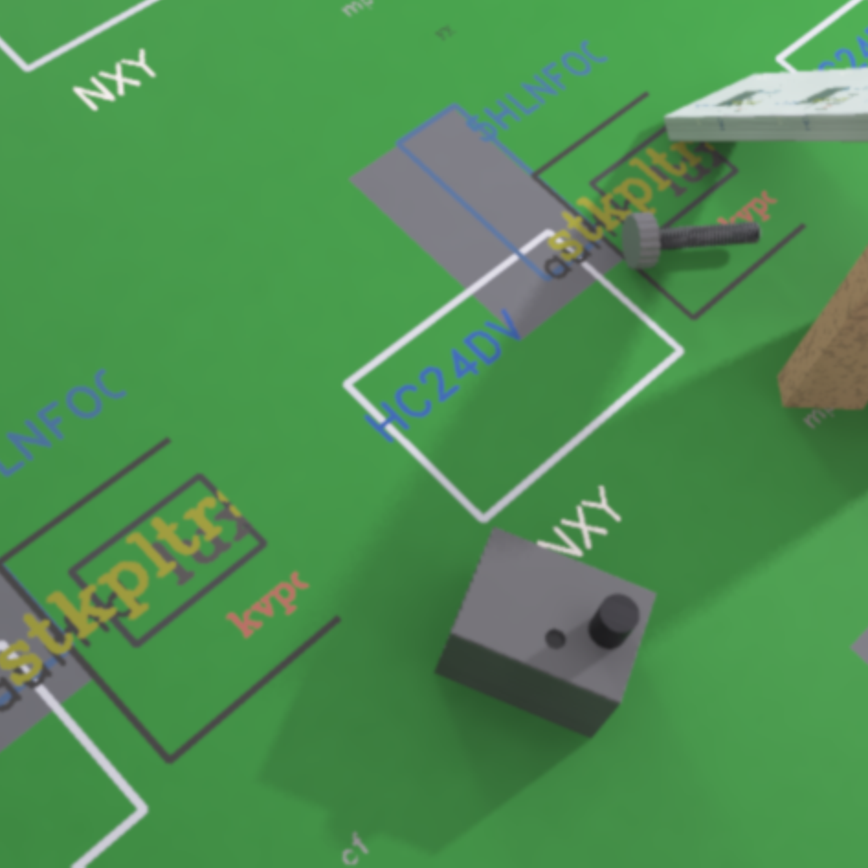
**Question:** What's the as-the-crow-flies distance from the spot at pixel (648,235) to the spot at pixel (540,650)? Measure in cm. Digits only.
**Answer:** 20

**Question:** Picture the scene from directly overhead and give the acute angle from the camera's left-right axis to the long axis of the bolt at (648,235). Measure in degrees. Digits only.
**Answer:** 11

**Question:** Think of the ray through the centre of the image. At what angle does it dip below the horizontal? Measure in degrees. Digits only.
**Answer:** 61

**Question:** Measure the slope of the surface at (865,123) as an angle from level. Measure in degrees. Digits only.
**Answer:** 89

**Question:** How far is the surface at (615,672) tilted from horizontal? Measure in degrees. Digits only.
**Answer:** 0

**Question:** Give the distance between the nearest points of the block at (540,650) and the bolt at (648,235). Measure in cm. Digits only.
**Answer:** 16

